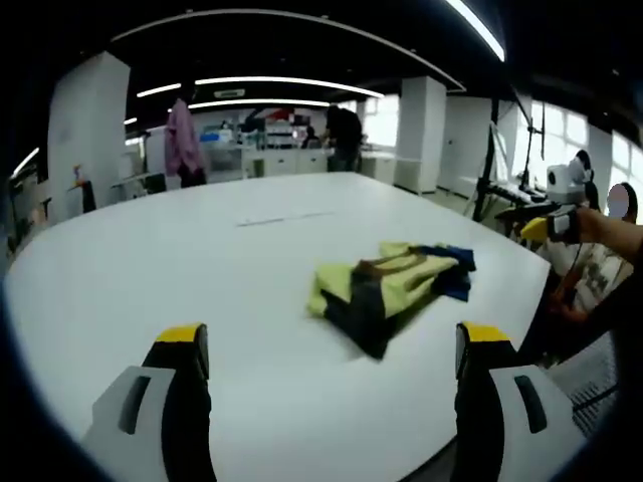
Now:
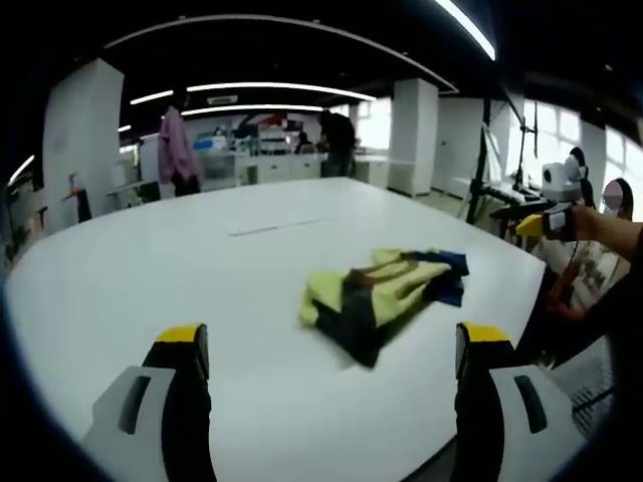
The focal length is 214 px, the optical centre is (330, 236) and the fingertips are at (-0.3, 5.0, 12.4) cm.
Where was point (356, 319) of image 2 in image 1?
[365, 309]
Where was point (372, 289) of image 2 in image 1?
[381, 280]
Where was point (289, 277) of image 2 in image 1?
[296, 268]
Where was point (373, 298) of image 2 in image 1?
[382, 289]
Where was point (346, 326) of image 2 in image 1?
[355, 317]
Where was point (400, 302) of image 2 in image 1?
[409, 294]
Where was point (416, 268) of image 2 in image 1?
[424, 262]
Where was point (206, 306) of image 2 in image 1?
[210, 300]
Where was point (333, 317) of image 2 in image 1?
[341, 308]
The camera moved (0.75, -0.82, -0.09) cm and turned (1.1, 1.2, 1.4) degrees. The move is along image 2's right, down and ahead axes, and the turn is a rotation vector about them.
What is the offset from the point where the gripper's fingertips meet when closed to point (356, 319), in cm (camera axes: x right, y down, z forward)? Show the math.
Match in image 1: (365, 309)
Lens distortion: small
Without the rotation = (365, 309) rotated by (-1.1, -1.2, -1.4) degrees = (362, 313)
Parallax in x = 362 - 356 = 6 px, too small to triangulate
Depth ≈ 23.8 cm
Right of the camera ≈ 3.0 cm
Down from the camera ≈ 9.7 cm
Offset = (right, down, depth) - fingertips = (3.0, 9.7, 23.8) - (-0.3, 5.0, 12.4) = (3.3, 4.7, 11.4) cm
Between the fingers? no
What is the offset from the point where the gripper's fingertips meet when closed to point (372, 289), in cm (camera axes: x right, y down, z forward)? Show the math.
Match in image 1: (381, 280)
Lens distortion: small
Without the rotation = (381, 280) rotated by (-1.1, -1.2, -1.4) degrees = (378, 283)
Parallax in x = 378 - 372 = 6 px, too small to triangulate
Depth ≈ 28.4 cm
Right of the camera ≈ 5.7 cm
Down from the camera ≈ 7.3 cm
Offset = (right, down, depth) - fingertips = (5.7, 7.3, 28.4) - (-0.3, 5.0, 12.4) = (6.0, 2.3, 16.0) cm
Between the fingers? no
